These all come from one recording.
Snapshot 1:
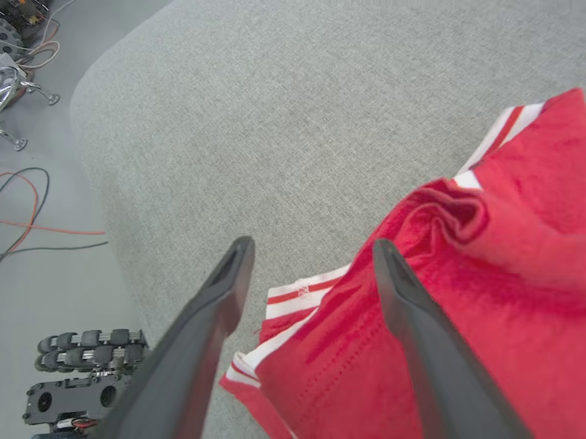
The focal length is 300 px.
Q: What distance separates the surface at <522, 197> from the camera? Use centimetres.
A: 12.3
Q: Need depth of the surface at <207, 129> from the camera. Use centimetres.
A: 23.1
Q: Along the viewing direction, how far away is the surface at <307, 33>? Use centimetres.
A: 23.6
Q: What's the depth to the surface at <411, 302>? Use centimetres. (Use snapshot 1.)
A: 7.6
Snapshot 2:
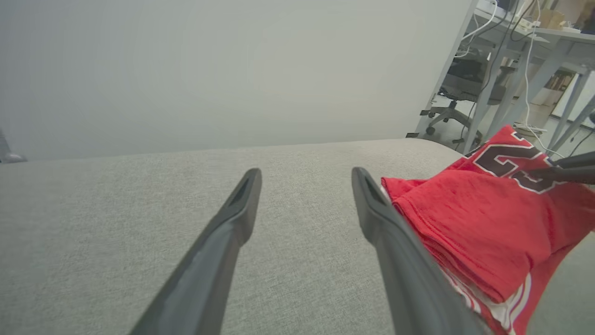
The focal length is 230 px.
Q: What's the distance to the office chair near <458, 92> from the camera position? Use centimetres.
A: 158.4
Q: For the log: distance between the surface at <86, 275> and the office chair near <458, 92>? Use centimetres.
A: 201.8
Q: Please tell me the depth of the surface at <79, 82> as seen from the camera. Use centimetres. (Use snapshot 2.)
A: 42.6
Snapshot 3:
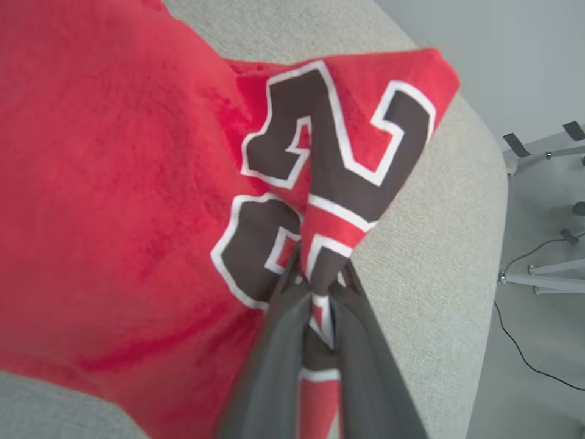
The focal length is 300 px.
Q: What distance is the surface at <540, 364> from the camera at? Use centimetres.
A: 110.4
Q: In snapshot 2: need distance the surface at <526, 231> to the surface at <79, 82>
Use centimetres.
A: 73.1
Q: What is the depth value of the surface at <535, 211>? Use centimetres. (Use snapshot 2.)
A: 23.3
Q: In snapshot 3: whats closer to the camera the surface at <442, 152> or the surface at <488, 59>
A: surface at <442, 152>
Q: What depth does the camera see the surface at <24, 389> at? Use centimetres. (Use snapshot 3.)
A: 14.1
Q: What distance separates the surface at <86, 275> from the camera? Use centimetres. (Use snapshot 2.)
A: 17.0
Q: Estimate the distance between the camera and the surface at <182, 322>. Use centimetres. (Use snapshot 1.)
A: 7.3
